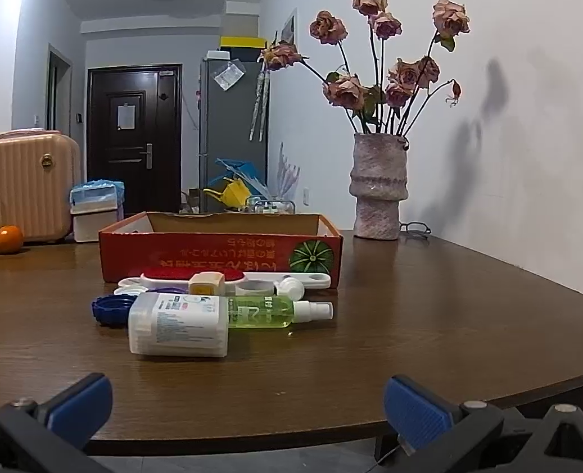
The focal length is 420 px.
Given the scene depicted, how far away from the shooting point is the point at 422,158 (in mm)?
1112

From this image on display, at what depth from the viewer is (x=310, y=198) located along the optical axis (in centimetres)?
224.2

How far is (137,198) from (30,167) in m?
4.357

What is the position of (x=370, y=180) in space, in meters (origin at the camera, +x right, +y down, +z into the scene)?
(0.174, -0.124, 0.911)

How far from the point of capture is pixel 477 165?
87.6 centimetres

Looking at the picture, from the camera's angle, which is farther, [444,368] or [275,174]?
[275,174]

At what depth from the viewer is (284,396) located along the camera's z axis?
0.284 meters

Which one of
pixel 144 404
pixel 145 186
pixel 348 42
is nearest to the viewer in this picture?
pixel 144 404

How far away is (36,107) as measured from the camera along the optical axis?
9.753 ft

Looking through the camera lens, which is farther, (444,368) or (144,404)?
(444,368)

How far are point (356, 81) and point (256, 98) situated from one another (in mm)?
2744

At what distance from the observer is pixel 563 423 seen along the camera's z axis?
73 millimetres

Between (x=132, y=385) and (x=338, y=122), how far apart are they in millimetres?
1670

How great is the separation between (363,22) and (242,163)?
1840 millimetres

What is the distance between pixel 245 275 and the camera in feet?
1.663

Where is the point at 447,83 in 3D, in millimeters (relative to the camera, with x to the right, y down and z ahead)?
(398, -389, 959)

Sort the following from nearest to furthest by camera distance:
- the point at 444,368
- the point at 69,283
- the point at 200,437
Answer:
the point at 200,437 → the point at 444,368 → the point at 69,283

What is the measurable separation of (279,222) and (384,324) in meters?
0.365

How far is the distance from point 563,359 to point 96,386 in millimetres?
415

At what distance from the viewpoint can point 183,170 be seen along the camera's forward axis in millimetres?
4955

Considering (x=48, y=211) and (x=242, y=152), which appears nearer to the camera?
(x=48, y=211)

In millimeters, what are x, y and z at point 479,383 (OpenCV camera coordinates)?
(158, 117, 307)

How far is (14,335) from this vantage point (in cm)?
34.7
